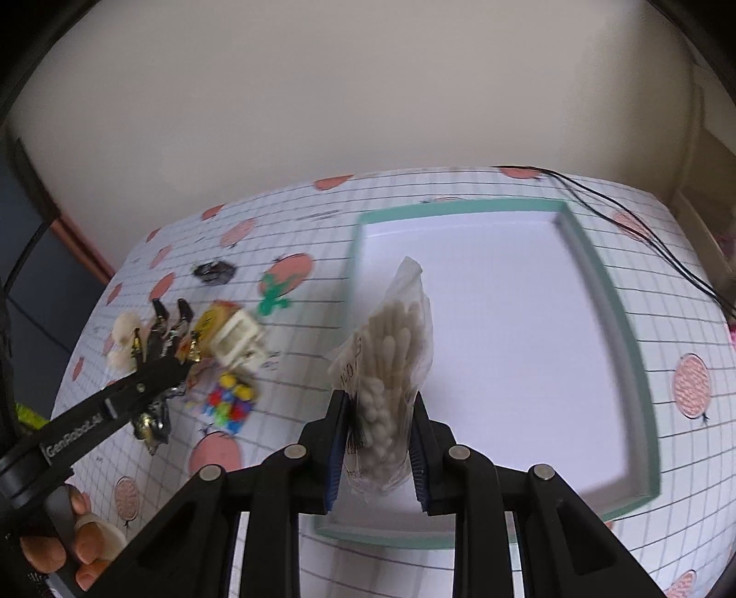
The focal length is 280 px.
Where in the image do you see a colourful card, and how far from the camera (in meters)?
(230, 405), 0.226 meters

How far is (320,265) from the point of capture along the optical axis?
305mm

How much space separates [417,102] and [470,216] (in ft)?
0.759

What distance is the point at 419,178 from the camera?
35.8 cm

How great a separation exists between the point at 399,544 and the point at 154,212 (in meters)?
0.967

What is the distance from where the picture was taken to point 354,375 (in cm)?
10.4

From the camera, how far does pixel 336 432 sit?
8.5 centimetres

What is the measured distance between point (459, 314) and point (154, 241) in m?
0.755

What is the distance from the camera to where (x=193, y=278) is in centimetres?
37.5

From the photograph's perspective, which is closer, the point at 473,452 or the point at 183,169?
the point at 473,452

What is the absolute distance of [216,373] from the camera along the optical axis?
0.854 feet

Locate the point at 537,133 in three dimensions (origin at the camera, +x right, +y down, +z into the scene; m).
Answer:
(0.255, -0.296, 0.307)

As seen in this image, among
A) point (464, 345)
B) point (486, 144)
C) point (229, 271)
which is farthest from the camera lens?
point (486, 144)

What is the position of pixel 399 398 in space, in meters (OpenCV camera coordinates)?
(0.009, 0.026, 0.098)

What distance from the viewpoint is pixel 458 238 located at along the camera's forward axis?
0.272 meters

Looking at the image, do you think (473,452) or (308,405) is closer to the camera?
(473,452)

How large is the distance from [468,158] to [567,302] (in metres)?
0.312

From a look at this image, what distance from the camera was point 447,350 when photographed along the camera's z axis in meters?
0.211
